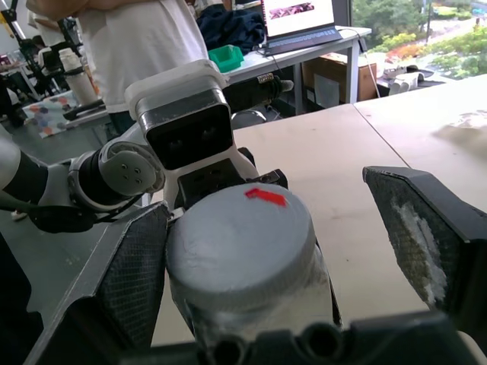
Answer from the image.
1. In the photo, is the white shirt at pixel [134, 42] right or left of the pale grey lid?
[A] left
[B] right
A
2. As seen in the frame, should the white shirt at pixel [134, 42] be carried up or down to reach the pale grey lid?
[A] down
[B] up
A
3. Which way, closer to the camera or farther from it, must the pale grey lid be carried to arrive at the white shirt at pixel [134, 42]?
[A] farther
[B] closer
A
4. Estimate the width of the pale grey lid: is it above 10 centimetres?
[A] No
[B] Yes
A
